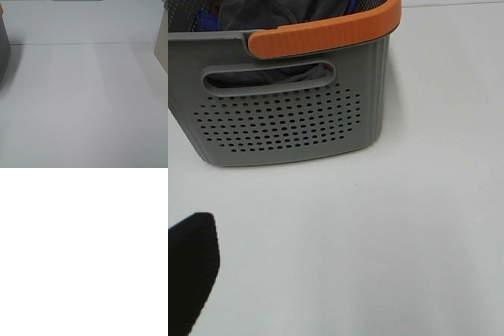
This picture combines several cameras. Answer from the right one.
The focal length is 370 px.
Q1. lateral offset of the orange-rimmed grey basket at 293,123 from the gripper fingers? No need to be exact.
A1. Roughly 70 mm left for the orange-rimmed grey basket at 293,123.

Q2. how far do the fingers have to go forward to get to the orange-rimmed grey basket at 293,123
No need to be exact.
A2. Something like 275 mm.

